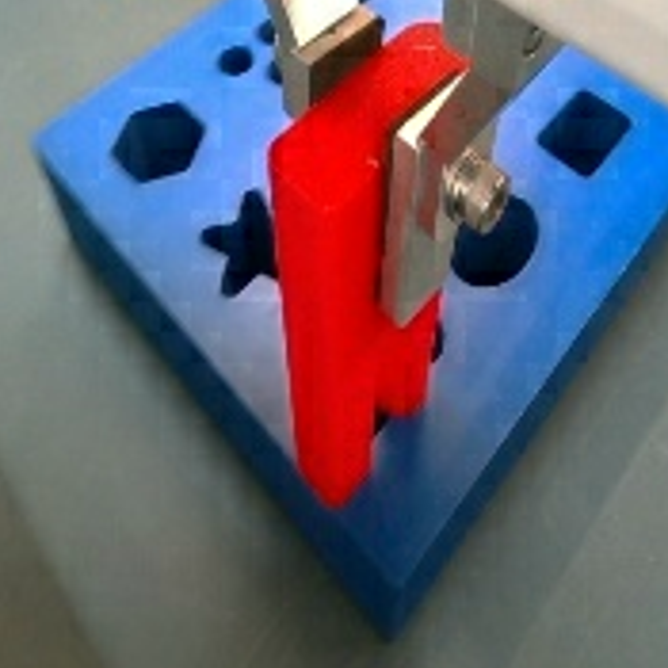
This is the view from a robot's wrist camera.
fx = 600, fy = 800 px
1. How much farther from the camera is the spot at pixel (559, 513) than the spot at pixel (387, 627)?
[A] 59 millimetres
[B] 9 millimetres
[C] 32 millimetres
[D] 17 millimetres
[C]
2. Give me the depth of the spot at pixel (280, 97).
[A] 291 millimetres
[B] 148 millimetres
[A]
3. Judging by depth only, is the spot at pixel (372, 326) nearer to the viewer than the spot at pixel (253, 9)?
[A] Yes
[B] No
[A]
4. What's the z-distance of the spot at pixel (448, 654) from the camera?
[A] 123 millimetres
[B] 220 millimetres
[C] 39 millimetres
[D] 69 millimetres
[B]
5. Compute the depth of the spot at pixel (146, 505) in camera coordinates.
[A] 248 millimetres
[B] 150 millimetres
[A]
